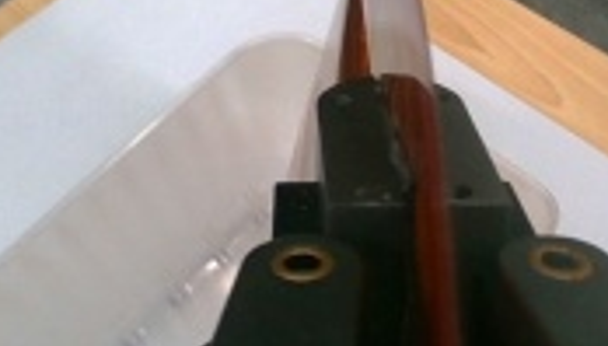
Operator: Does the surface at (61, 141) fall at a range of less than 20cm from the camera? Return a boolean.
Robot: false
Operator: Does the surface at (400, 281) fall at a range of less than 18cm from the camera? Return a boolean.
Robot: true
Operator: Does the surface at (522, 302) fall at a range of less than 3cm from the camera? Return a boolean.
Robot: false
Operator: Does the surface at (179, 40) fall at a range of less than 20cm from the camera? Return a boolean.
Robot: false
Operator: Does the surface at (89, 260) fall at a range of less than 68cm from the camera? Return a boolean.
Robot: true
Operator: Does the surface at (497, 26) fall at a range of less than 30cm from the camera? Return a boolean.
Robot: false
